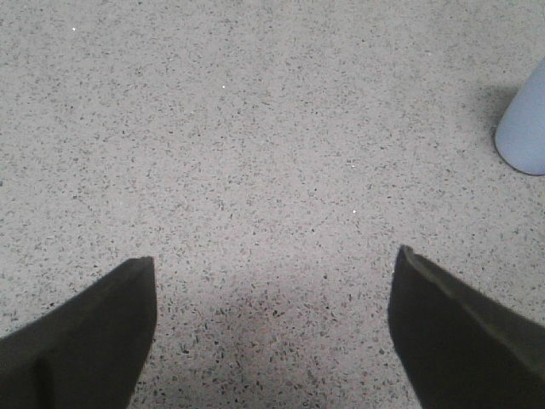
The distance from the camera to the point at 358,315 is 10.4 in.
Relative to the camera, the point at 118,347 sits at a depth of 3.6 in.
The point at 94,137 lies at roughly 12.0 in from the camera.
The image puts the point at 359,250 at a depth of 11.3 in.
